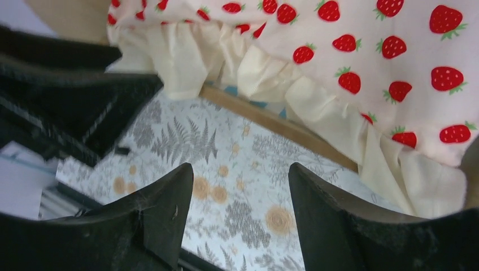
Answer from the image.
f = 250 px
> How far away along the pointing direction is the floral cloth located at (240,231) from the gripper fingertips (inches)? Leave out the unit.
2.0
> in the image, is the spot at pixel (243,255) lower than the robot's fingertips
yes
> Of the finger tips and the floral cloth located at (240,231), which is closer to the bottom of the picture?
the floral cloth located at (240,231)
